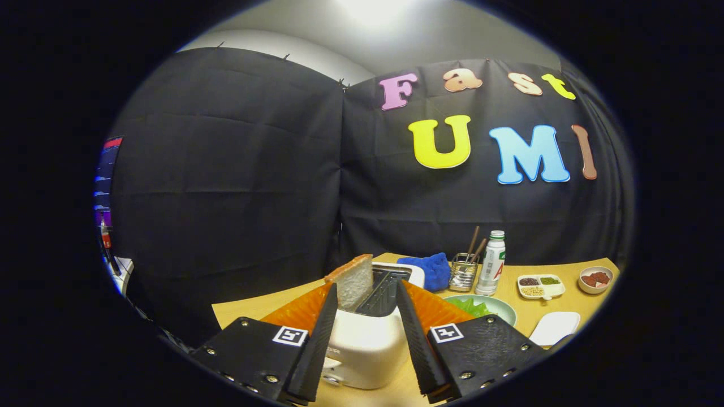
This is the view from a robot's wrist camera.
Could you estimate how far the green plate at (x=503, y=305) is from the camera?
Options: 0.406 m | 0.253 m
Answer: 0.253 m
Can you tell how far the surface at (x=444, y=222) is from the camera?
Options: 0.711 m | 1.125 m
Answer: 0.711 m
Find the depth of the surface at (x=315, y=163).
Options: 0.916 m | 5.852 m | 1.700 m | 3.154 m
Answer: 0.916 m
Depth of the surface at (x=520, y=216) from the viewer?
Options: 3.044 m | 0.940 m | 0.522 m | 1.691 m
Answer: 0.522 m
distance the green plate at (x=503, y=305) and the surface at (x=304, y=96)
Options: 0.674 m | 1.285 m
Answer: 1.285 m
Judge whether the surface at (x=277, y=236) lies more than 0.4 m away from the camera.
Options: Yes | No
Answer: Yes
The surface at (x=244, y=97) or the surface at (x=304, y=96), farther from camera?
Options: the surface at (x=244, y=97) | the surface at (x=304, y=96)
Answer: the surface at (x=304, y=96)
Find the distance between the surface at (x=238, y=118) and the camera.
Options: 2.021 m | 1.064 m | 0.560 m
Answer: 0.560 m
